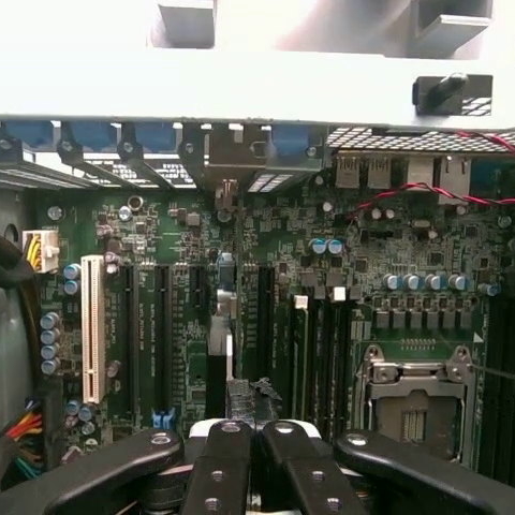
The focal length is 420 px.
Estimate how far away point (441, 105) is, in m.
0.102
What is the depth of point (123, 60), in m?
0.098
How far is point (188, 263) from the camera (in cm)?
25.3
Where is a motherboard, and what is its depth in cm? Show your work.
Pixel: (349, 308)
Edges: (41, 296), (490, 314)
Apparent size = sqrt((490 - 41)^2 + (314 - 296)^2) = 449 px
Actual size: about 27.4 cm
Depth = focal length * actual size / apparent size = 420 * 27.4 / 449 = 25.6 cm
